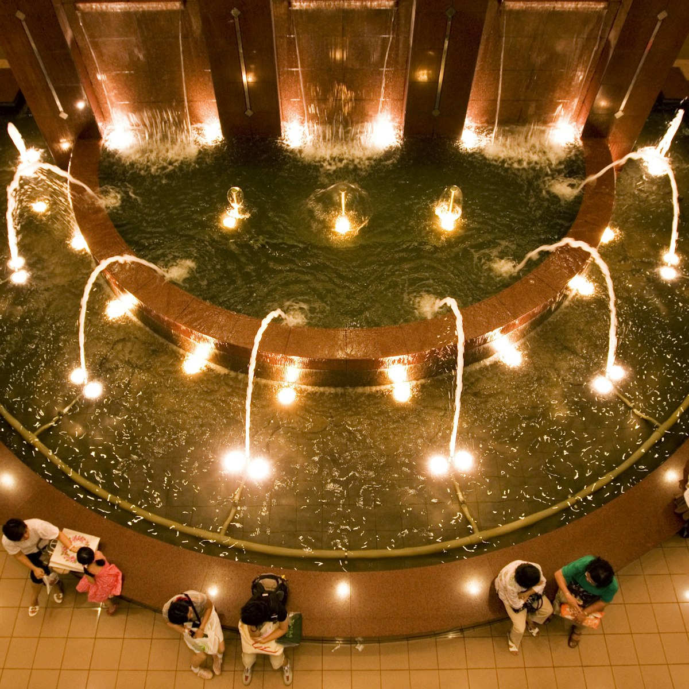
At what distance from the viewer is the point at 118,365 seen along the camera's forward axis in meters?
6.58

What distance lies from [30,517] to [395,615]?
330 centimetres

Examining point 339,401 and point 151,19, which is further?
point 151,19

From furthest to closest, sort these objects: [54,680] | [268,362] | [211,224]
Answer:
[211,224], [268,362], [54,680]

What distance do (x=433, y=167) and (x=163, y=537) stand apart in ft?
18.6

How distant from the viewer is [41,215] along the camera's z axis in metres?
7.90

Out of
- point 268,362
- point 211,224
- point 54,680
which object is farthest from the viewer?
point 211,224

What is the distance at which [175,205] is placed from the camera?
7766mm

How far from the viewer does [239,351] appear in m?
6.27

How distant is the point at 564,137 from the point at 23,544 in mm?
8095

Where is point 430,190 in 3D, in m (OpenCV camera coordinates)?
(1.11, -1.99, 7.94)

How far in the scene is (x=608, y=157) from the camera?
809cm

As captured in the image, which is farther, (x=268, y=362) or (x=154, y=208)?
(x=154, y=208)

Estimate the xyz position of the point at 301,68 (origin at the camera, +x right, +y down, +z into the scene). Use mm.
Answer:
(-580, -3696, 8234)

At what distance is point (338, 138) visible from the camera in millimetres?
8797

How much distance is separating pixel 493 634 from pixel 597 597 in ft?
3.15

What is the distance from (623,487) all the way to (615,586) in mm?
1335

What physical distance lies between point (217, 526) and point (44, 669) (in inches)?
68.0

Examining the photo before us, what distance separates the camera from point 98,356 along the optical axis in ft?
21.8

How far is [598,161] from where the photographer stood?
806 centimetres

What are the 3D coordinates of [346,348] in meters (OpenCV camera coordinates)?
(0.02, 0.04, 6.14)

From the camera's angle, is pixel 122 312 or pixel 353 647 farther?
pixel 122 312

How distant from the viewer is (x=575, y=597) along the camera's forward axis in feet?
15.8
